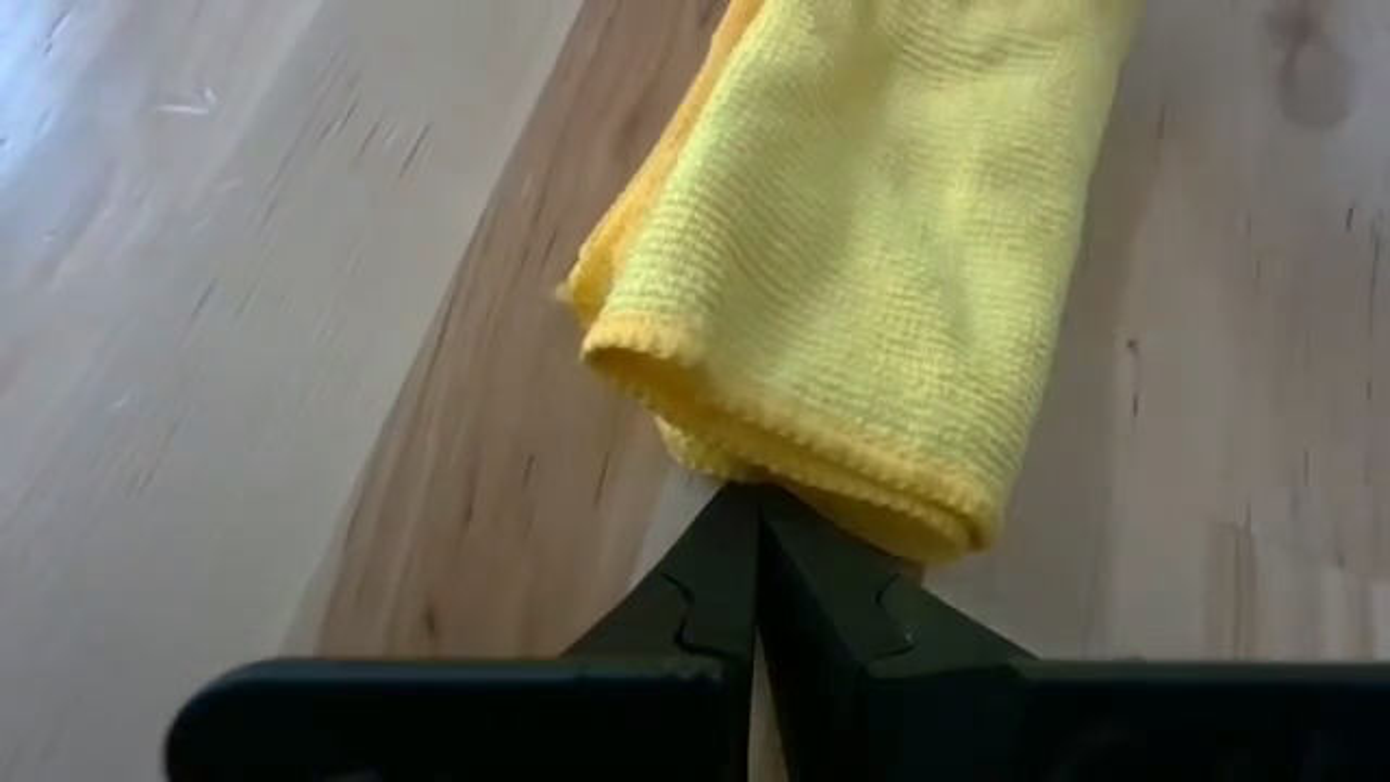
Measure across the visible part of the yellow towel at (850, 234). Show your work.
Actual size ≈ 6.8 cm
Endpoints: (634, 180), (1063, 289)
Apparent size = √((1063 − 634)² + (289 − 180)²) = 443 px
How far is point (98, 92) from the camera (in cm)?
11.9
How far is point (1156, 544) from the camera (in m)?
0.122
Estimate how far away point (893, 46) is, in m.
0.115
